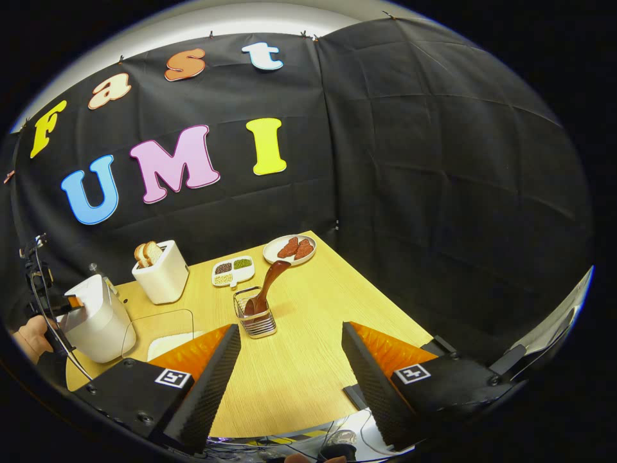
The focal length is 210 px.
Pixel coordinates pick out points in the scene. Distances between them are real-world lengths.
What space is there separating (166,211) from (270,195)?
0.50 meters

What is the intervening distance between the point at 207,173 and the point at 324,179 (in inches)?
23.52

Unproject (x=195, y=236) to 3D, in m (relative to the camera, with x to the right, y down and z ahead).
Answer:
(-0.516, 0.023, 0.843)

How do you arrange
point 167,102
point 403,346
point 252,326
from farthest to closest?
1. point 167,102
2. point 252,326
3. point 403,346

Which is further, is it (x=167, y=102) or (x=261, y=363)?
(x=167, y=102)

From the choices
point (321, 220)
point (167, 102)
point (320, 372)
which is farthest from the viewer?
point (321, 220)

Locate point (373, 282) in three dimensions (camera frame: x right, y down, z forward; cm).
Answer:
(36.1, 31.5, 107.1)

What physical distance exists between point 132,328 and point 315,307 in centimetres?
55.5

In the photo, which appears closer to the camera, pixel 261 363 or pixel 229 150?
pixel 261 363

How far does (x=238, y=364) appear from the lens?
1.119 feet

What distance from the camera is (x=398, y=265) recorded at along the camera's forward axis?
0.90 meters

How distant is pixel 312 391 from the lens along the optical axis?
0.899ft

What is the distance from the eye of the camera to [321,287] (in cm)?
56.9

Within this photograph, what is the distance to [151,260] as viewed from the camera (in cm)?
51.0

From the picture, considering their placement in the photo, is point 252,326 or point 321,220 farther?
point 321,220

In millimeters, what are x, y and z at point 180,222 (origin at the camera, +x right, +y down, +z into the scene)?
(-566, -51, 790)

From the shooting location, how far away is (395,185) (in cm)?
80.4

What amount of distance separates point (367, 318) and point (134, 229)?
985mm

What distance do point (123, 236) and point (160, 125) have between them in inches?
23.57

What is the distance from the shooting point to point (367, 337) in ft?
0.37

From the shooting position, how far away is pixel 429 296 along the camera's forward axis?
2.571 feet

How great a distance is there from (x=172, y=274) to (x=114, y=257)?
0.49m

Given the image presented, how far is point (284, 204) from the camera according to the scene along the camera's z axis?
3.312 ft
